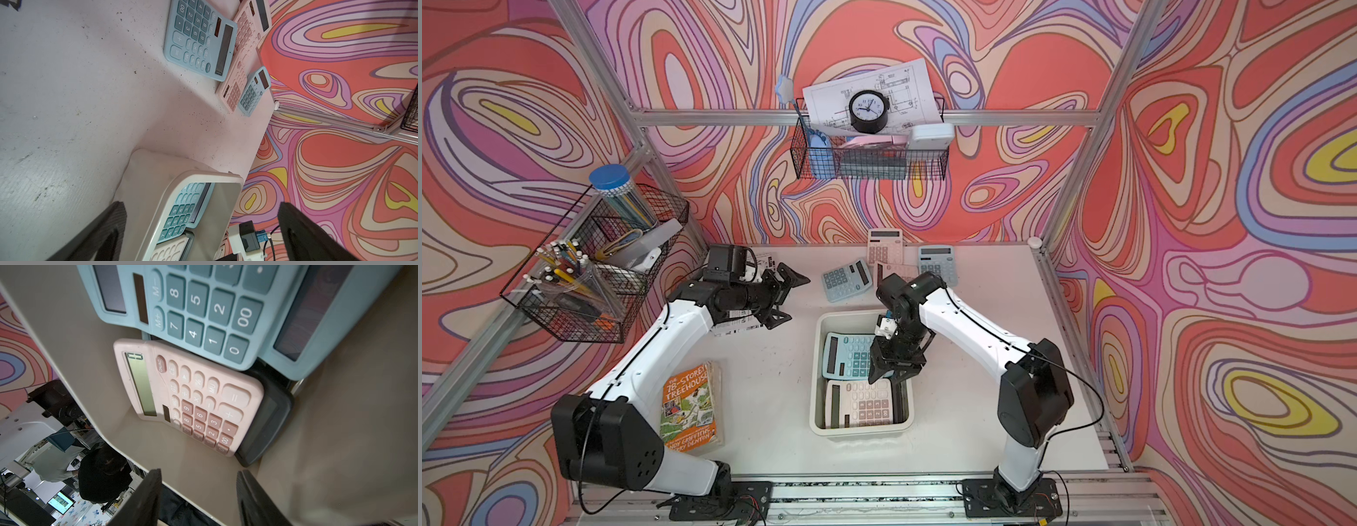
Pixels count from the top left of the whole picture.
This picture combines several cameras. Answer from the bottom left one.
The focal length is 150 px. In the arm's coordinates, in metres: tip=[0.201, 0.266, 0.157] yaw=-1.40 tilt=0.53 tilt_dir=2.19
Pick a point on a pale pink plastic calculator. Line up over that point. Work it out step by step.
Pale pink plastic calculator: pixel (187, 400)
Spot straight below the gripper: (234, 413)
Error right in the picture: about -0.052 m
Error up in the picture: about -0.006 m, after correcting for the viewing angle (in raw pixels, the point is above the landing spot)
Picture right, in the arm's axes = (cos(yaw), sin(yaw)) = (cos(-1.40), sin(-1.40)) = (0.170, -0.985)
Picture up, in the arm's axes = (-sin(yaw), cos(yaw)) = (0.985, 0.170)
Move = error right * picture right + error up * picture up = -0.052 * (0.170, -0.985) + (-0.006) * (0.985, 0.170) = (-0.015, 0.050) m
New position = tip + move = (0.201, 0.266) + (-0.015, 0.050) = (0.186, 0.316) m
Length of the move = sqrt((-0.015)^2 + 0.050^2) = 0.052 m
Lined up before the move (within 0.02 m)? 0.052 >= 0.02, so no
